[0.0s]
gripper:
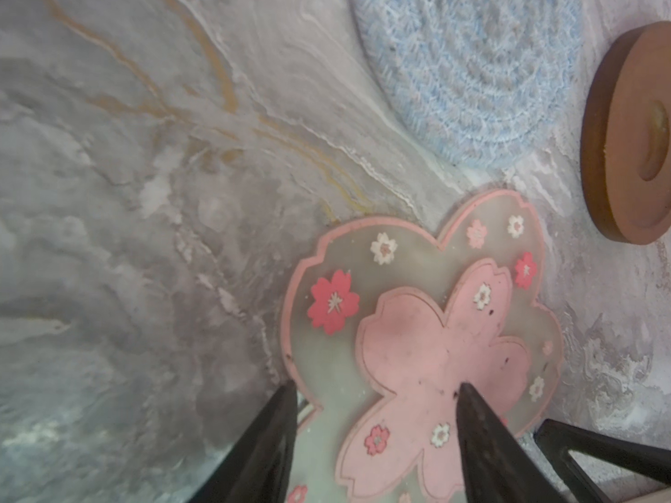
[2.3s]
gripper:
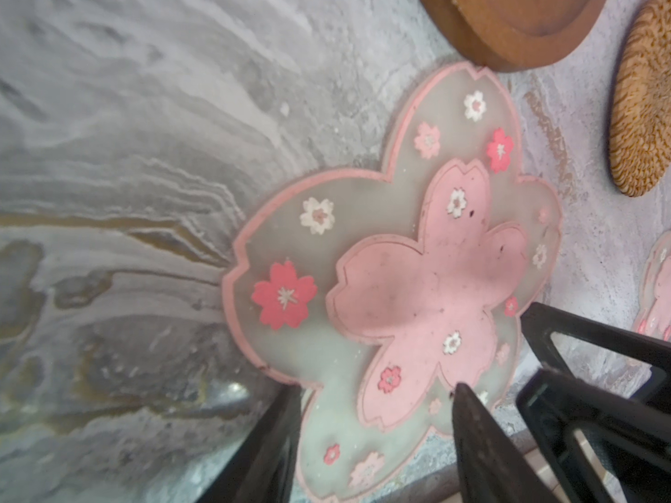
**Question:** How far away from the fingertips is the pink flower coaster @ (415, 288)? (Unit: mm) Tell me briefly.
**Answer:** That's about 37 millimetres.

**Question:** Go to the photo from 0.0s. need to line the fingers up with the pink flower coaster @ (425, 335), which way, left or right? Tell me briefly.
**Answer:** I'm going with right.

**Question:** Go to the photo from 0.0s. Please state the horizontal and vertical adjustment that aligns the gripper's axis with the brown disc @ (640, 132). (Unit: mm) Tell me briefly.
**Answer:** Shift 142 millimetres right and 56 millimetres up.

